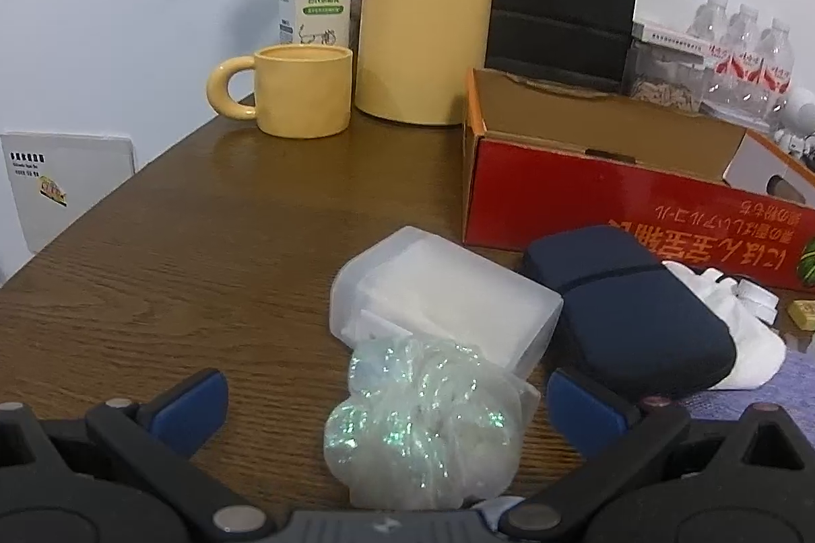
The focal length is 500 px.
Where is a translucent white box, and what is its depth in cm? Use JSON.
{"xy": [451, 301], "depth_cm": 20.0}
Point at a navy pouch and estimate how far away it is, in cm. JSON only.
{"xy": [634, 309], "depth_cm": 19.8}
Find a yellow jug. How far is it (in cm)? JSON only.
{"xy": [426, 7], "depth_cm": 44.6}
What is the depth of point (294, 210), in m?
0.338
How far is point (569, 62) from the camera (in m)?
0.580
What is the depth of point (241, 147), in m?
0.435
